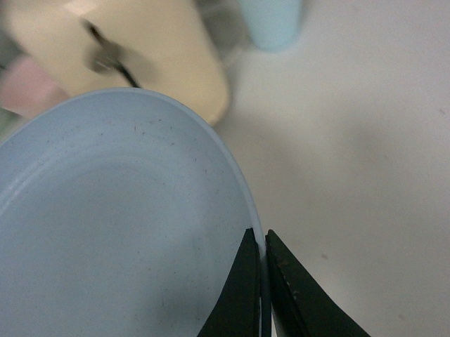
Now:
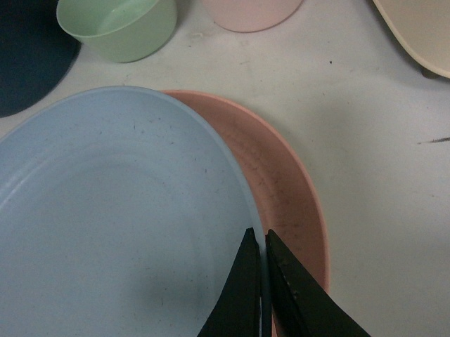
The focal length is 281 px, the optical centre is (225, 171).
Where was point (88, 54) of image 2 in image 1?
out of view
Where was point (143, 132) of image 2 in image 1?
moved
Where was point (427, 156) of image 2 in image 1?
hidden
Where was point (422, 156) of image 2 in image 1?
hidden
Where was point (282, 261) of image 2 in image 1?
on the gripper
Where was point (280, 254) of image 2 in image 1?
on the gripper
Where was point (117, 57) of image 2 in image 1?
out of view
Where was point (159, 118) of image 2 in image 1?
moved
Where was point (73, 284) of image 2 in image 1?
out of view
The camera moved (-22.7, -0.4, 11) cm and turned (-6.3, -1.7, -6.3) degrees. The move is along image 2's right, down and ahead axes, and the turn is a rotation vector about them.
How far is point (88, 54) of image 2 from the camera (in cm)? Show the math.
Same point in image 1: out of view, so can't triangulate
Depth by eye ≈ 30.4 cm
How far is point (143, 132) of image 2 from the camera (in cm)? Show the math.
Same point in image 1: it moved, so can't triangulate
Depth by eye ≈ 14.9 cm
